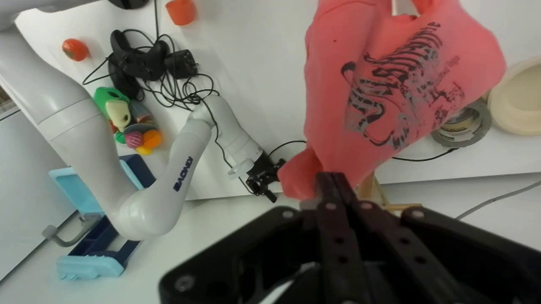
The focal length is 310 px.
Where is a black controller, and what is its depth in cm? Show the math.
Position in the image: (141, 64)
Opposite edges: (113, 50), (163, 63)
Apparent span = √((163 − 113)² + (63 − 50)²) = 52 px
Physical span ≈ 13.1 cm
Depth = focal length × physical span ÷ apparent span = 310 × 13.1 ÷ 52 = 78.1 cm
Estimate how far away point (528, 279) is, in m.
0.089
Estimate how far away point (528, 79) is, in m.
0.557
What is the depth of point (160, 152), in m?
1.012
